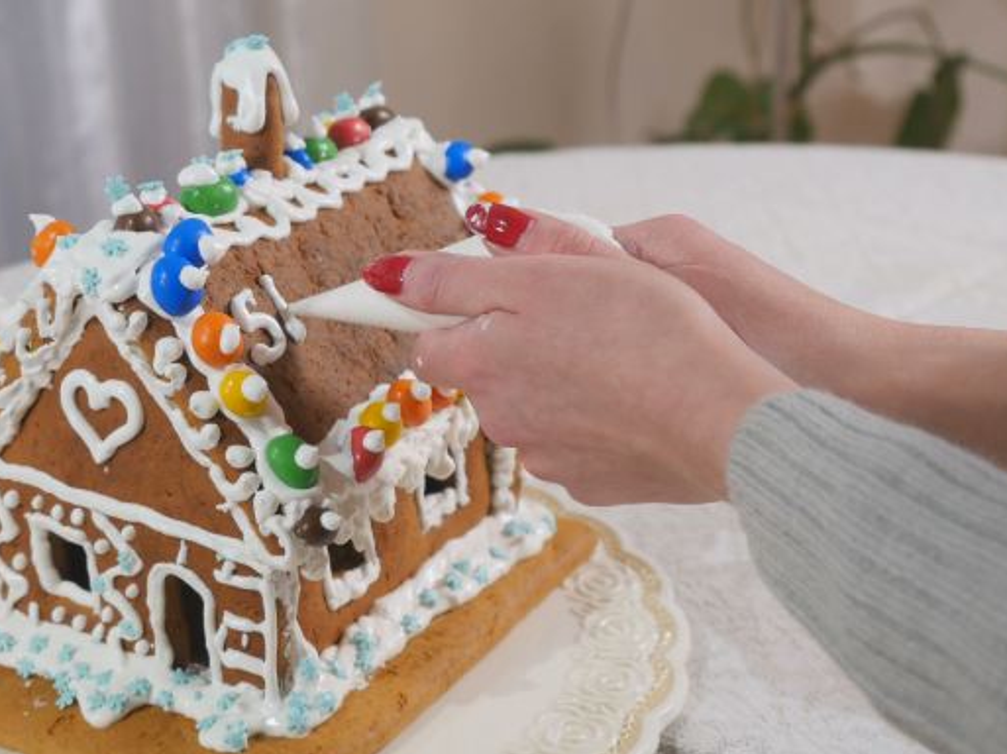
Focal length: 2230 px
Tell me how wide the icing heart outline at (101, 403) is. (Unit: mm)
Probably around 28 millimetres.
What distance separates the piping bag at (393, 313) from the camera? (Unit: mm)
Maybe 691 millimetres.
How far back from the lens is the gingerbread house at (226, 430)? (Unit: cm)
Approximately 68.3 centimetres.
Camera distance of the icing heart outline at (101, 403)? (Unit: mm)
Close to 700 millimetres.
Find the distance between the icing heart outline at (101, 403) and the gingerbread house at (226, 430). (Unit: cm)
Estimated: 4.5 centimetres.
